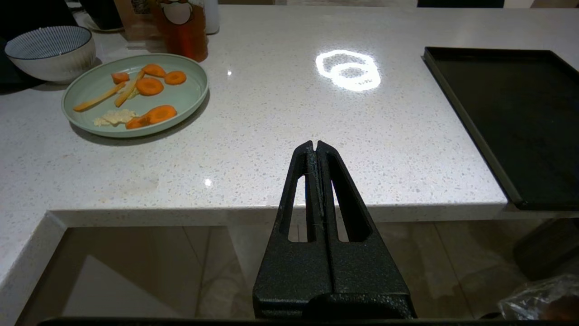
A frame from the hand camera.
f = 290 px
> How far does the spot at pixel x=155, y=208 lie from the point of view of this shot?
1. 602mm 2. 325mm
2
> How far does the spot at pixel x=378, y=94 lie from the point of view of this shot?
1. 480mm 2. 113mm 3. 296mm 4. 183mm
1
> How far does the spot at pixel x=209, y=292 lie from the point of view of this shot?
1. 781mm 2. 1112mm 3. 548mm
2
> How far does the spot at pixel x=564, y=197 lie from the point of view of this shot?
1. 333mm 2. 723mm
1
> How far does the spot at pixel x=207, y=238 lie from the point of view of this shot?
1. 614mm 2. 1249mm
2
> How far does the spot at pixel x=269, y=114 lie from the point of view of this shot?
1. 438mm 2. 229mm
1
